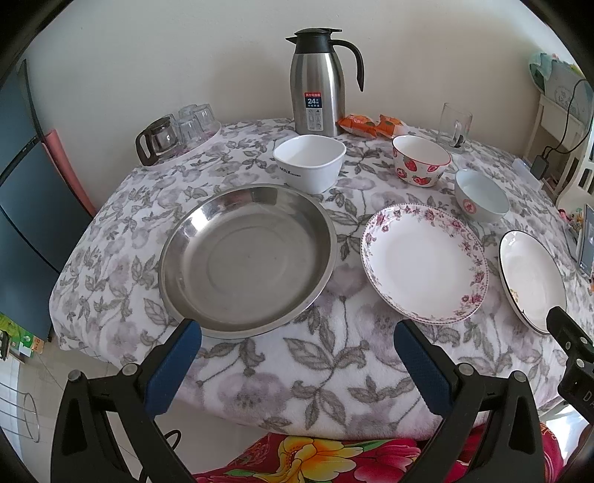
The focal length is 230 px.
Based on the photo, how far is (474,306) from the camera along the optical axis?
7.64 inches

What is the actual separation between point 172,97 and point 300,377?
85.9cm

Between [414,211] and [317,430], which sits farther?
[414,211]

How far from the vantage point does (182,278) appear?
28.2cm

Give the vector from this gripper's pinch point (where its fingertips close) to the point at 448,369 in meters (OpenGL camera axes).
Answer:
(0.056, -0.007, 0.068)

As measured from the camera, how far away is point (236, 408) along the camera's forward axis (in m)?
0.189

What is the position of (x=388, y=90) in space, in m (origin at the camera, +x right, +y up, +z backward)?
(0.259, 0.466, -0.479)

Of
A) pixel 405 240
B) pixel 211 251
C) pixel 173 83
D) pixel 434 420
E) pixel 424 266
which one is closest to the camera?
pixel 434 420

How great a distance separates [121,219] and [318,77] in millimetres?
525

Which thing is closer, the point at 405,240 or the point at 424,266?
the point at 424,266

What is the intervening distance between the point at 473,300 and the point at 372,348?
0.449ft

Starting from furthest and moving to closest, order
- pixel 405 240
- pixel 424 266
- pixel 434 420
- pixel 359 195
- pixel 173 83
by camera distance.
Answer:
pixel 173 83 → pixel 359 195 → pixel 405 240 → pixel 424 266 → pixel 434 420

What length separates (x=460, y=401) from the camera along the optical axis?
46 mm

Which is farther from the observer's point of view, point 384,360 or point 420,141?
point 420,141

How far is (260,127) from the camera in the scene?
56.2 cm

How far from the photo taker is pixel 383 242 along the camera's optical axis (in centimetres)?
28.3

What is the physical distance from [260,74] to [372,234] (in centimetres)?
57.8

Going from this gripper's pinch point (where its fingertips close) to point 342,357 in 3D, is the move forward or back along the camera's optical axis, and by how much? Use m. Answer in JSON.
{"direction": "forward", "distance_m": 0.082}

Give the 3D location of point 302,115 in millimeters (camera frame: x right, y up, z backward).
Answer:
(15, 318, -449)

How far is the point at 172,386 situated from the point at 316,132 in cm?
53.4

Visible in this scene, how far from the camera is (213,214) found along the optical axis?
1.115 ft

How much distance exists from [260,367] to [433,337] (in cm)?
19.1

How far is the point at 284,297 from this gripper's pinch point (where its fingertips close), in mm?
131

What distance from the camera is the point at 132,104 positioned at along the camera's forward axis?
0.555m

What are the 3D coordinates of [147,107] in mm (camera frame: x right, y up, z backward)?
(-546, 546, -571)

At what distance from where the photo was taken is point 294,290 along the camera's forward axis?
0.263 metres

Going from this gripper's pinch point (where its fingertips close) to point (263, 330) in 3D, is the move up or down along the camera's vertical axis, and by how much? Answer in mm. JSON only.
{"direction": "down", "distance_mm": 37}
